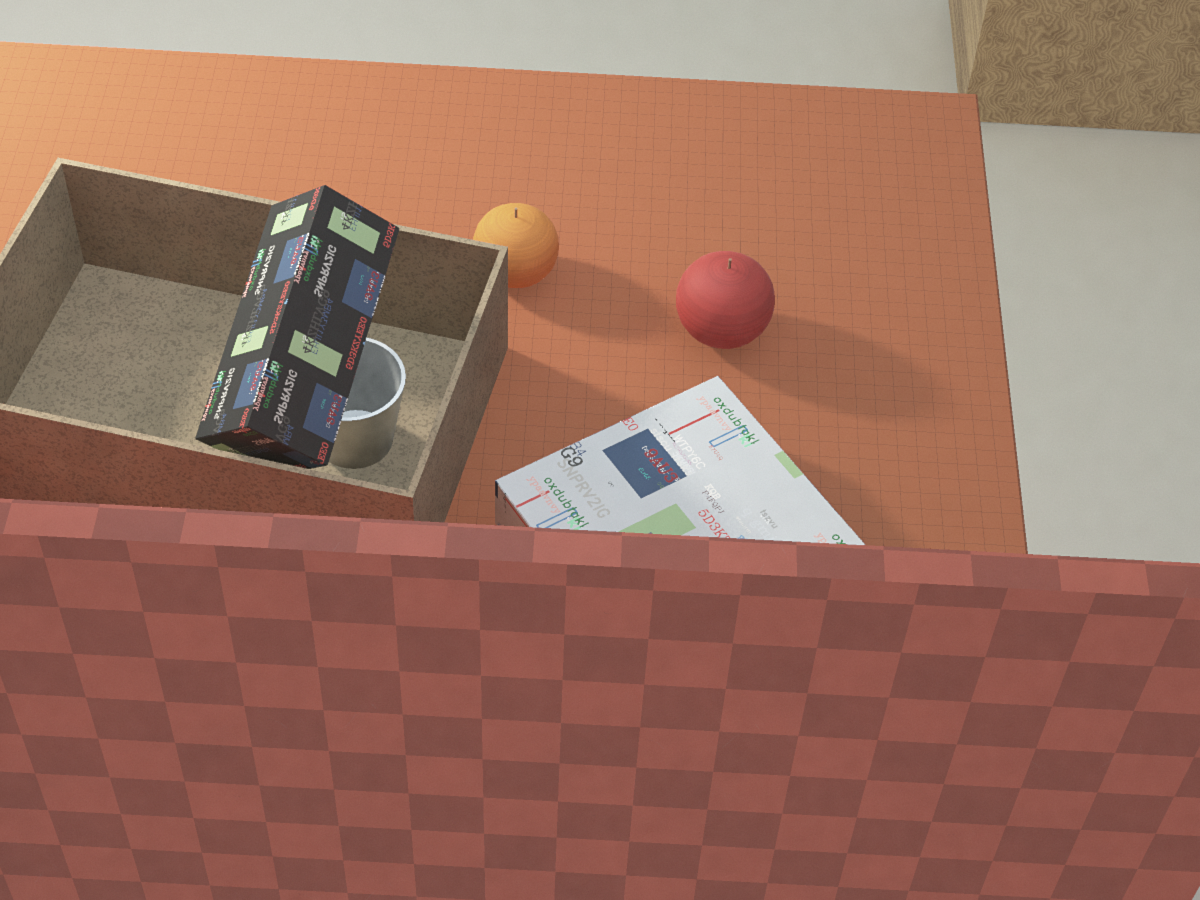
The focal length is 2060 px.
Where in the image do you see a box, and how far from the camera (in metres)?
(299, 330), 1.502 metres

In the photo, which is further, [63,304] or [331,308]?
[63,304]

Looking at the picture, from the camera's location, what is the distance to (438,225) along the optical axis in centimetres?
181.3

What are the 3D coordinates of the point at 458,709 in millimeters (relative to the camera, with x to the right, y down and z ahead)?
(-72, 131, 1042)

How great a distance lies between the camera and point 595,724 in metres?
1.048

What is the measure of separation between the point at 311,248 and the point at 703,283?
1.119 ft

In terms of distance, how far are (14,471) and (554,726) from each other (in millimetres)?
680

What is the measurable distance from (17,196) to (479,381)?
0.489m

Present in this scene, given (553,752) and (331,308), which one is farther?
(331,308)

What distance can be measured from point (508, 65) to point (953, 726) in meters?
2.289

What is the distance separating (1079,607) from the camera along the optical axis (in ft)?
3.119

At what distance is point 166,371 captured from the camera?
1692 mm

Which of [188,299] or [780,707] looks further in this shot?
[188,299]

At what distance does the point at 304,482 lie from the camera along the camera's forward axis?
4.887 feet

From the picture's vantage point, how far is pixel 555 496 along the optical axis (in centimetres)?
155.8

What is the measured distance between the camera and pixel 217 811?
113.6cm

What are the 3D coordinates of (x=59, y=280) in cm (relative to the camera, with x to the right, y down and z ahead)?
(-45.2, -14.2, 172.0)

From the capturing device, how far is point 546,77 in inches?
76.44
